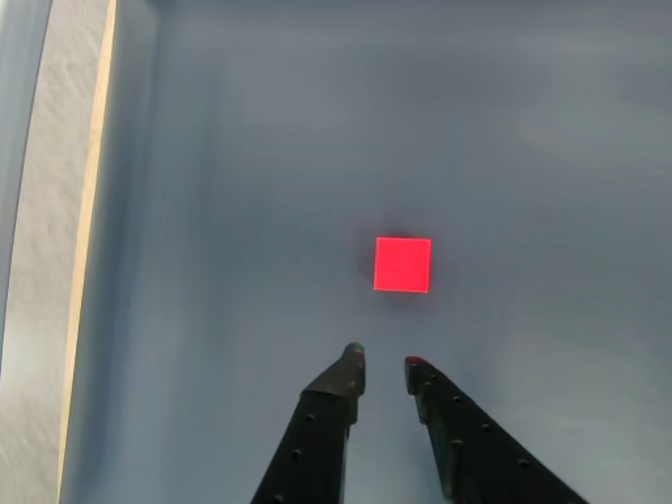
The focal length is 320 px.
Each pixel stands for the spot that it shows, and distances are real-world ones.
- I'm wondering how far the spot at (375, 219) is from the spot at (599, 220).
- ~0.142 metres
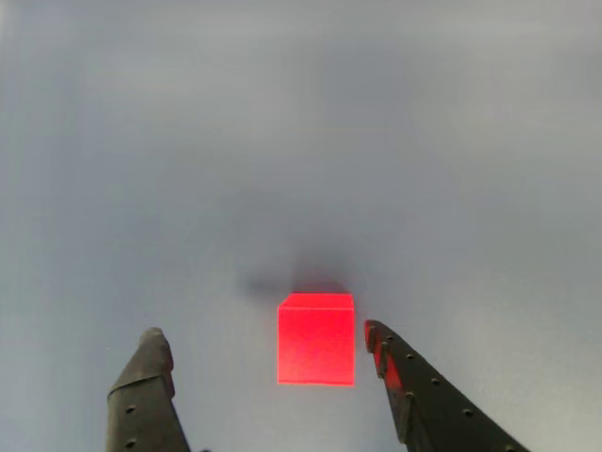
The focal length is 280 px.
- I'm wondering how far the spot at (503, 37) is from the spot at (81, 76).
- ~0.191 metres
